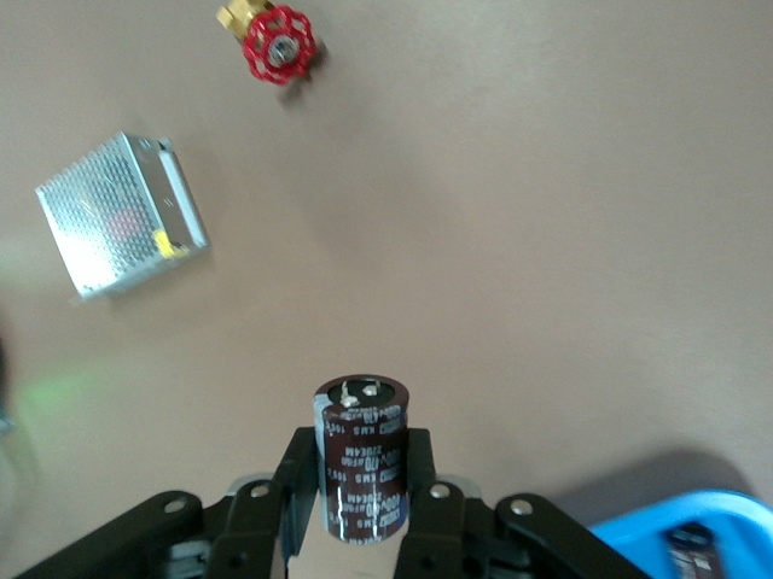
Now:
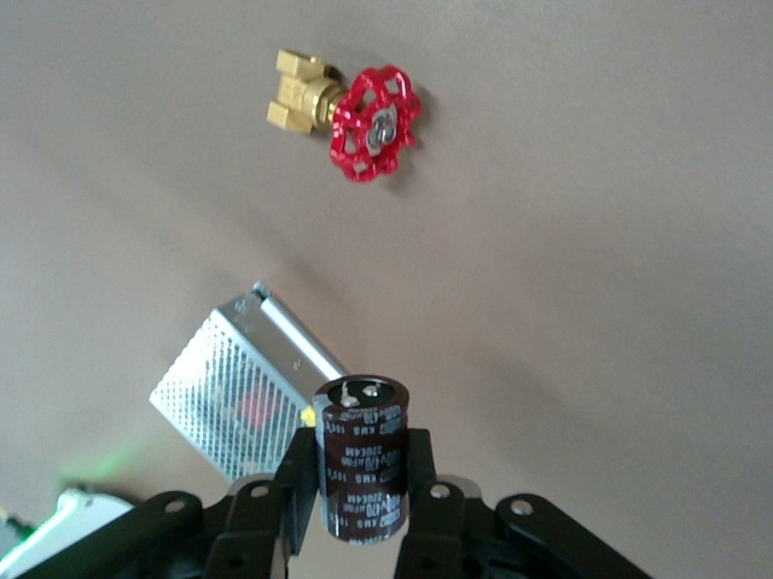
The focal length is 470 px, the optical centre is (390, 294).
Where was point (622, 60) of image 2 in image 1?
[434, 71]
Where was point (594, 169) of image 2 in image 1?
[403, 131]
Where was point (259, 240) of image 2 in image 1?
[179, 107]
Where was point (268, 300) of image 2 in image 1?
[166, 152]
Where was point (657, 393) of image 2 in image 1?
[398, 297]
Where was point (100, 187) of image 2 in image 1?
[71, 21]
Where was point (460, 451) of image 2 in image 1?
[263, 313]
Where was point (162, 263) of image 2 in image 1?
[97, 99]
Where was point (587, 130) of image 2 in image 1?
[405, 106]
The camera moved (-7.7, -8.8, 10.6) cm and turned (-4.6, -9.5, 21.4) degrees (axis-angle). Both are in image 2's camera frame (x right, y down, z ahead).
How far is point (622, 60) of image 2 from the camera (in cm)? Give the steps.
In image 1: (434, 71)
Lens distortion: small
Corrected for the turn = (434, 71) rotated by (4.6, 9.5, -21.4) degrees = (418, 4)
Parallax in x = 418 - 622 = -204 px
Pixels from centre = 418 - 390 = 28 px
Depth = (focal length * move right - pixels from centre * move ahead) / parallax = (470 * (-7.7) - 28 * 10.6) / (-204) = (-3619 - 296.8) / (-204) = -3915.8 / (-204) = 19.2 cm
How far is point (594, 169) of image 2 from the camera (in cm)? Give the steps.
In image 1: (403, 131)
Lens distortion: small
Corrected for the turn = (403, 131) rotated by (4.6, 9.5, -21.4) degrees = (411, 79)
Parallax in x = 411 - 594 = -183 px
Pixels from centre = 411 - 390 = 21 px
Depth = (focal length * move right - pixels from centre * move ahead) / parallax = (470 * (-7.7) - 21 * 10.6) / (-183) = (-3619 - 222.6) / (-183) = -3841.6 / (-183) = 21.0 cm
